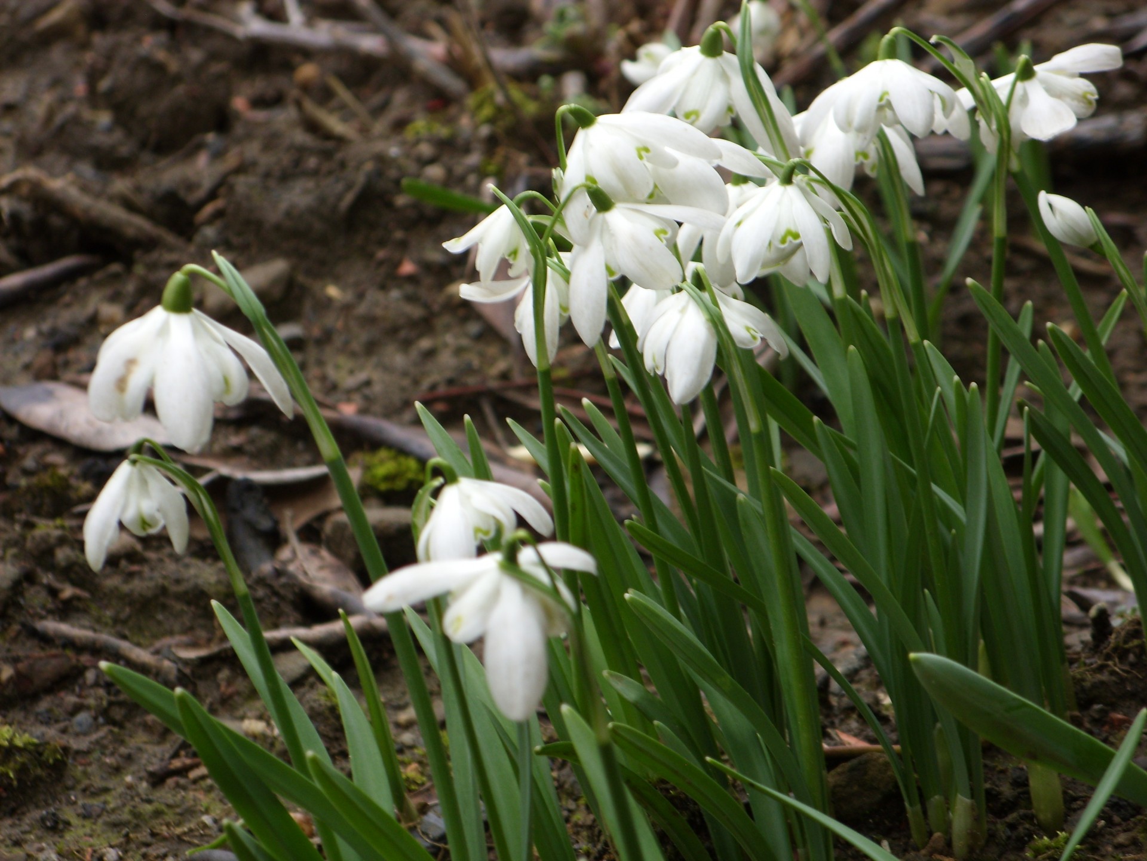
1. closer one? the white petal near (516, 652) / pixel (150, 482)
The white petal near (516, 652)
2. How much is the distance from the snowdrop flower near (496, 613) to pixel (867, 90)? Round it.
17 cm
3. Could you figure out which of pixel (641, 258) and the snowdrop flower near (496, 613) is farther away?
Pixel (641, 258)
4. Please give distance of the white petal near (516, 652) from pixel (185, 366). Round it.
8 cm
